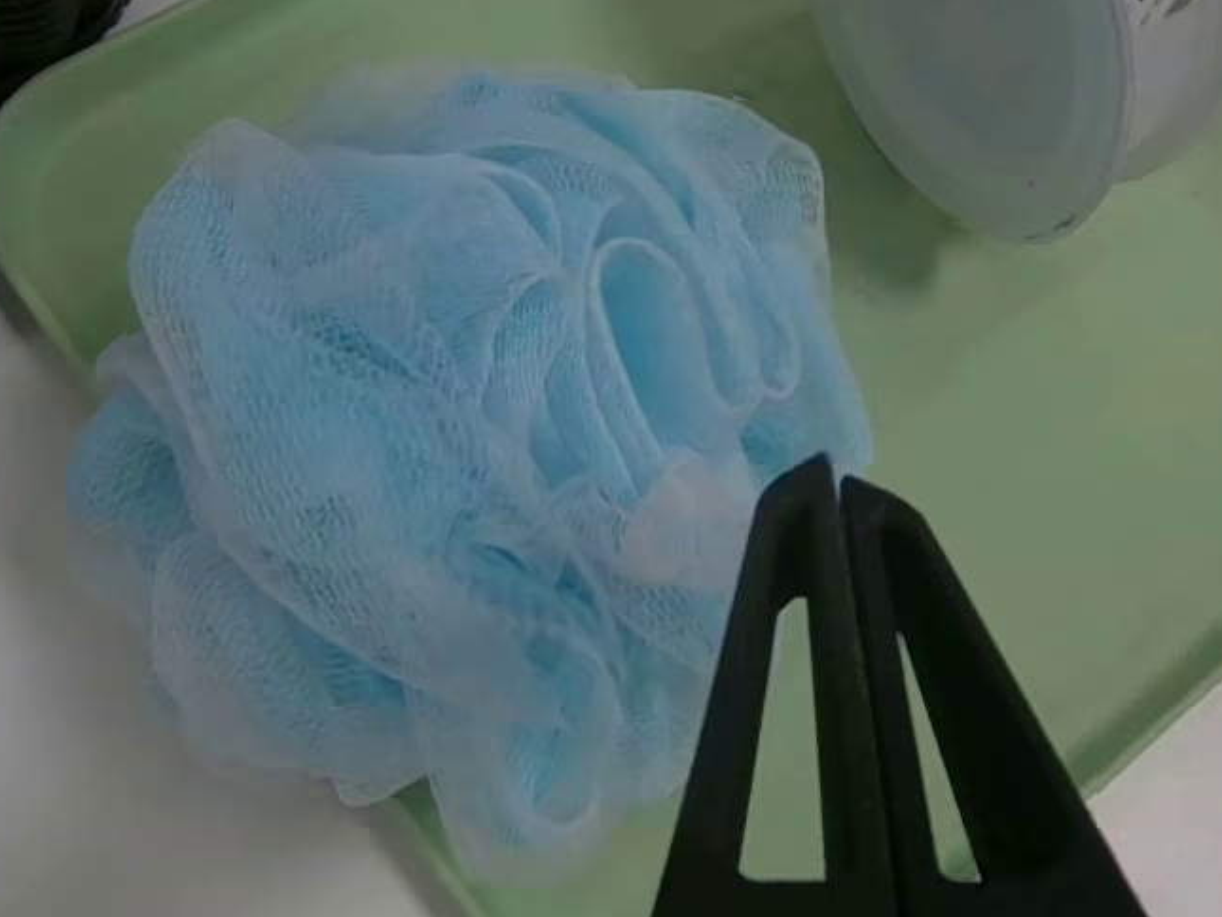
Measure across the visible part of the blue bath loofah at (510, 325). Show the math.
True size ≈ 12.1 cm
Edge pixels: (323, 777), (612, 80)
Size in the image = √((612 - 323)² + (777 - 80)²) = 755 px
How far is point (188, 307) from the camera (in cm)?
17.0
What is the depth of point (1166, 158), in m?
0.261
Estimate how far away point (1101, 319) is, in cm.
31.2
